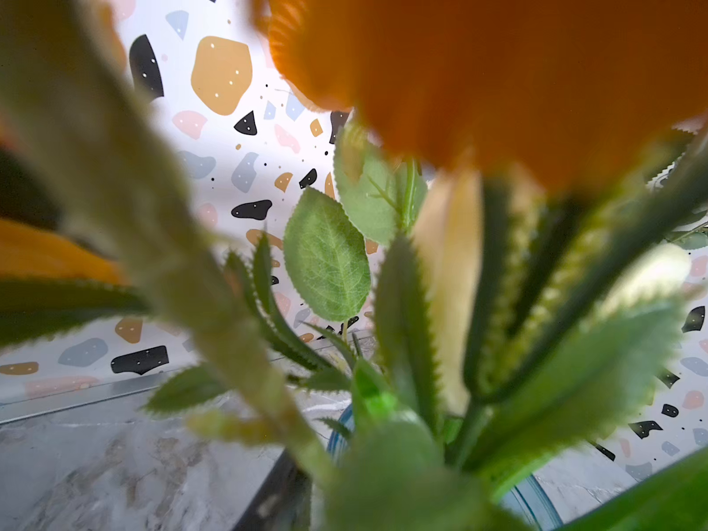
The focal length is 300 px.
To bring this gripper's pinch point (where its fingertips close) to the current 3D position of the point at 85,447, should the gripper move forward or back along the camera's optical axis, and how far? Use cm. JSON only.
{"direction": "forward", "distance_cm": 19.1}

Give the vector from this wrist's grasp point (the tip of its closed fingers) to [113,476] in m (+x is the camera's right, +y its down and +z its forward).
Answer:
(-0.219, 0.123, 0.176)

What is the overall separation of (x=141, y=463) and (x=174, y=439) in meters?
0.032

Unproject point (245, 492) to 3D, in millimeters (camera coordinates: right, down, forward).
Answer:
(-106, 208, 289)

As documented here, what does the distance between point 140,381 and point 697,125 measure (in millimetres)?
469

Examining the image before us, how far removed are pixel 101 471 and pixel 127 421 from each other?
51 mm

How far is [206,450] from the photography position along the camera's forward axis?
31.3cm

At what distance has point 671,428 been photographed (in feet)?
1.665

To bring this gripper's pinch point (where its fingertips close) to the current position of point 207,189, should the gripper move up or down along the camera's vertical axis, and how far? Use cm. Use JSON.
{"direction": "up", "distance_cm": 13.0}

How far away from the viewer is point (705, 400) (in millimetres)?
484

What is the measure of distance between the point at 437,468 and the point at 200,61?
34.4 cm

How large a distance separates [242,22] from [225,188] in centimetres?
14.8

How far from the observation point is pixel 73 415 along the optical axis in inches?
12.05

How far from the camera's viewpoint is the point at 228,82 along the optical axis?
0.996ft

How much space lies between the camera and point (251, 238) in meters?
0.393

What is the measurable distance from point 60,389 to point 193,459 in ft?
0.508

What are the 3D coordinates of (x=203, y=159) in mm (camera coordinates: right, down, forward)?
(-153, -101, 317)

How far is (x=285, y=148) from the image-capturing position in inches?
14.68

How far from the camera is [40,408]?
302 mm

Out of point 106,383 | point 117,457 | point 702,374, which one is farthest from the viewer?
point 702,374

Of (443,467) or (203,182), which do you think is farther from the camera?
(203,182)

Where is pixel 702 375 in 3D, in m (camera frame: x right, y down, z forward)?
(0.617, 0.182, 0.486)

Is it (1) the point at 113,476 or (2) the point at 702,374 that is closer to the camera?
(1) the point at 113,476

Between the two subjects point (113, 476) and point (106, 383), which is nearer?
point (113, 476)

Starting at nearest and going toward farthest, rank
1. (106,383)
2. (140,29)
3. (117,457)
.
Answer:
(140,29)
(117,457)
(106,383)

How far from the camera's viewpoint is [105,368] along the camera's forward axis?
0.339 meters

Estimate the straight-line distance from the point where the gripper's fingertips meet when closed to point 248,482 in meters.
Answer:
0.278
